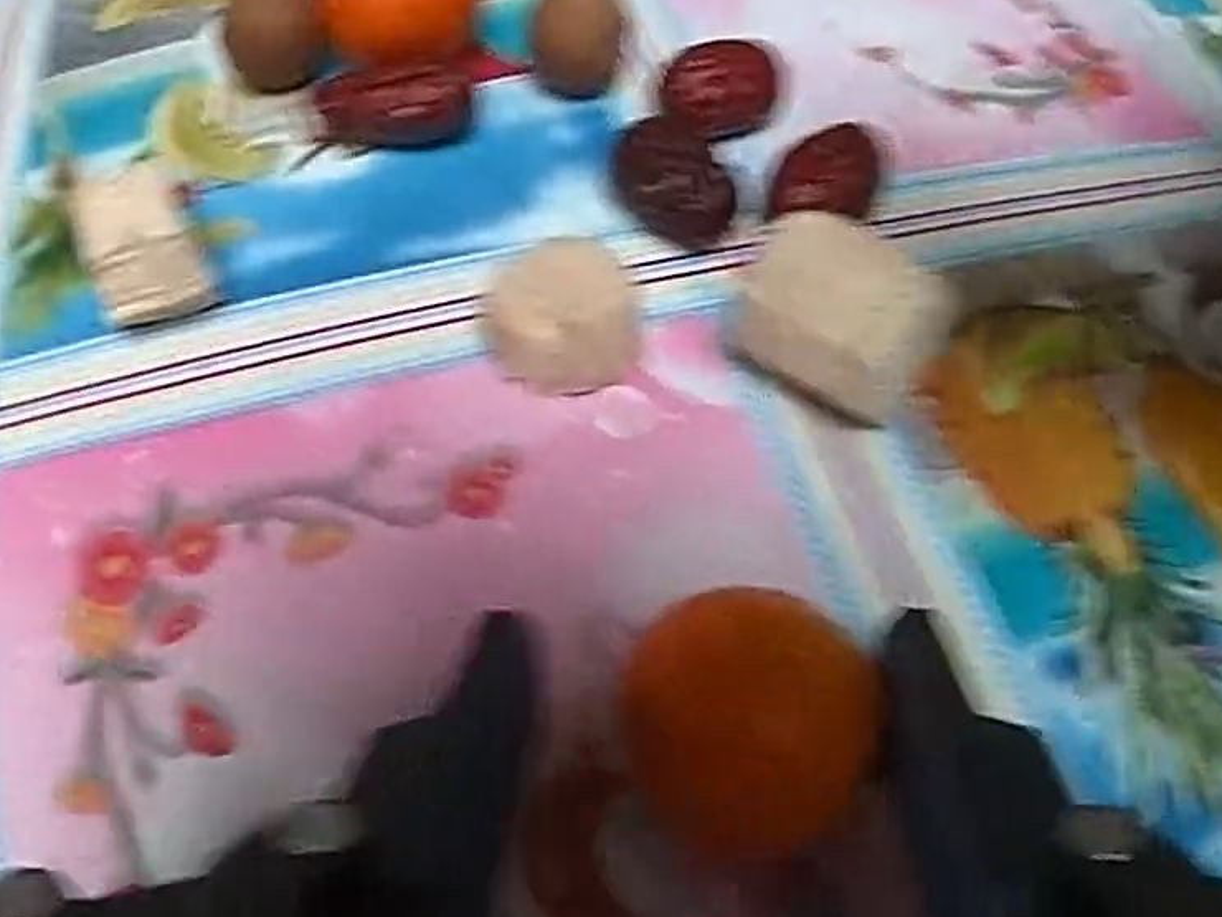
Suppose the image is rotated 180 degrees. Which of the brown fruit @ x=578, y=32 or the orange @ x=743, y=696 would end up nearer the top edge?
the orange
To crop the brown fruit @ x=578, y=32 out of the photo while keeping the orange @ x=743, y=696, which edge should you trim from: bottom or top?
top
